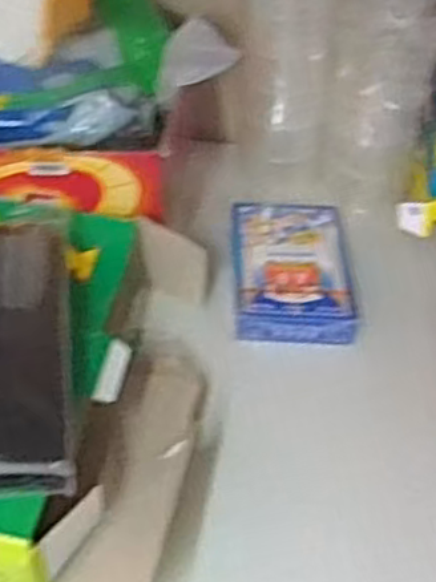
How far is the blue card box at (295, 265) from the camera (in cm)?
49.3
